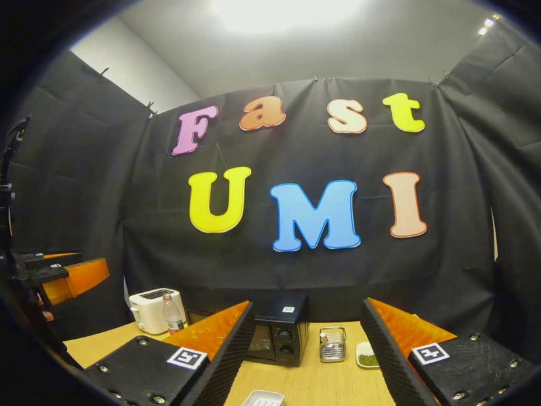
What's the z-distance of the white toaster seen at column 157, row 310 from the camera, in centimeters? Its depth is about 59.1 cm.
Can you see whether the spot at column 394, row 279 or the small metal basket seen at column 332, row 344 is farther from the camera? Looks like the spot at column 394, row 279.
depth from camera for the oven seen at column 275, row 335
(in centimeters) Maybe 42.1 cm.
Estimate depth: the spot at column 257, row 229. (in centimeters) The depth is 85.1 cm.
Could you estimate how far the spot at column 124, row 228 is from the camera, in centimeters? Maybe 106.9 cm.
